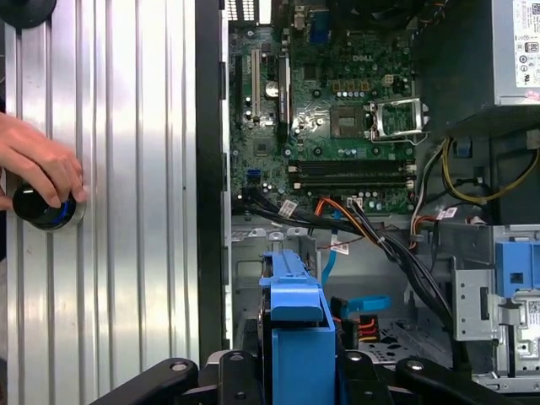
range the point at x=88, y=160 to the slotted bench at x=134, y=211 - 91 millimetres
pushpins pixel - pushpins not visible
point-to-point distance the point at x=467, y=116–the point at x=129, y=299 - 452 millimetres
